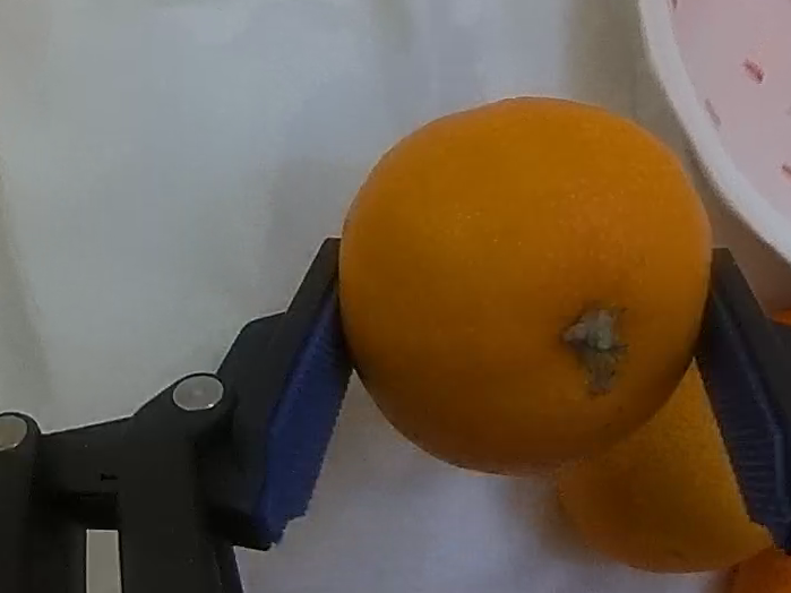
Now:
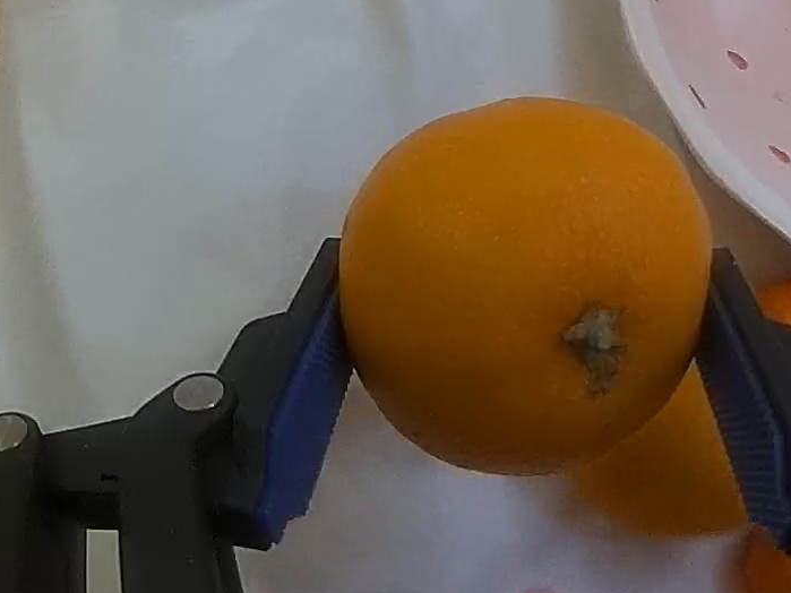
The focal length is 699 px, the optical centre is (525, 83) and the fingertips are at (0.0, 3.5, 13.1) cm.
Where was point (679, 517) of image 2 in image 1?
[662, 551]
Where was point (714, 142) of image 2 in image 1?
[726, 159]
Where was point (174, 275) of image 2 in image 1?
[156, 275]
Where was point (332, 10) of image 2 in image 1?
out of view
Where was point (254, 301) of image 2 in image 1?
[238, 303]
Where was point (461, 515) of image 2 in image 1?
[447, 539]
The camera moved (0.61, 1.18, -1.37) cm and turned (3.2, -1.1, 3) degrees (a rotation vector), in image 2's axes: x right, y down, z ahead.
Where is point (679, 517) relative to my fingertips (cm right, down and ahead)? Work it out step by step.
In image 1: (662, 551)
Lens distortion: too large to triangulate
Depth ≈ 14.3 cm
Right of the camera ≈ 3.7 cm
Down from the camera ≈ 10.6 cm
Offset = (right, down, depth) − fingertips = (3.7, 10.6, 14.3) − (0.0, 3.5, 13.1) = (3.7, 7.1, 1.2) cm
If I closed now, would that point be between the fingertips? no
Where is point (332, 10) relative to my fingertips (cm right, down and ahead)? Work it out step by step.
In image 1: out of view, so can't triangulate
Depth ≈ 18.6 cm
Right of the camera ≈ -5.3 cm
Down from the camera ≈ -2.0 cm
Offset = (right, down, depth) − fingertips = (-5.3, -2.0, 18.6) − (0.0, 3.5, 13.1) = (-5.3, -5.5, 5.5) cm
If I closed now, would that point be between the fingertips? no
